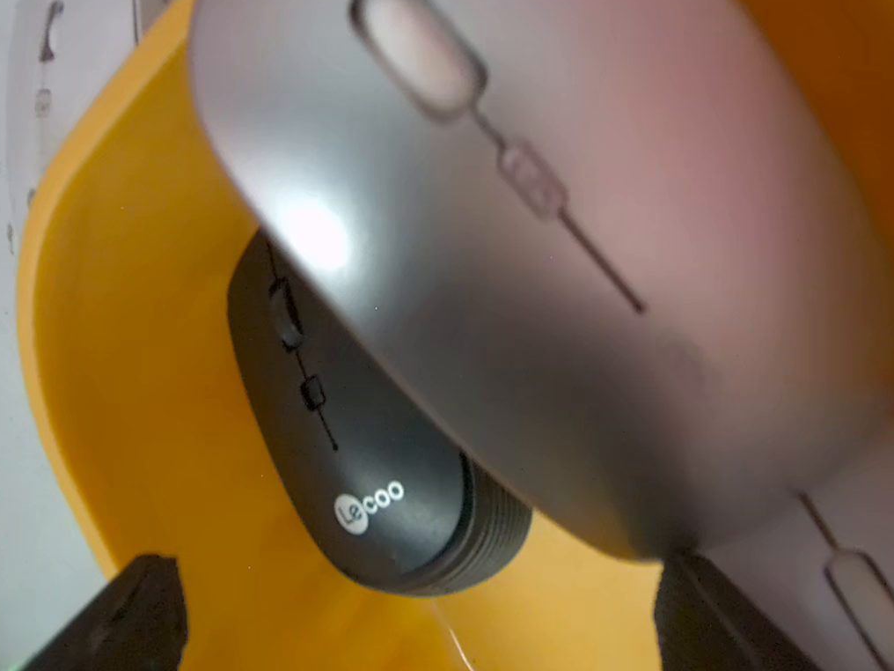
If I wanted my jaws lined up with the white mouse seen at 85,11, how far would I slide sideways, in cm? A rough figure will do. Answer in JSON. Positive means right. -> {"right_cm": -10}
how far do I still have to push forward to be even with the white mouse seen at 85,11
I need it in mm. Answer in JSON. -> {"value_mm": 113}
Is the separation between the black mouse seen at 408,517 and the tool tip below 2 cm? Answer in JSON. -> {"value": false}
